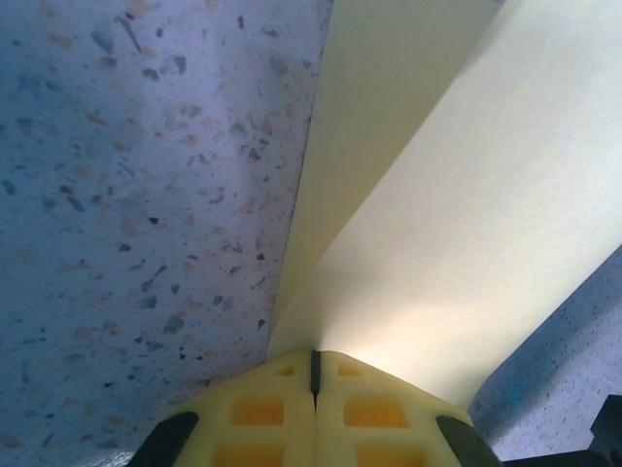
Using depth, how far is the surface at [233, 46] from the surface at [73, 415]?
~0.069 m.
Where along the depth axis is the surface at [571, 219], counting from the camera?
~0.136 m.
Estimate the camera's range to the surface at [301, 229].
~0.080 m.
Checking: how far is the surface at [233, 46] from my camera right now?
~0.061 m.
I'd like the distance from the camera to the surface at [566, 314].
~0.185 m.
Estimate depth: the surface at [325, 16].
~0.068 m.
The surface at [73, 415] vs the surface at [605, 114], which is nearer the lens?
The surface at [73, 415].
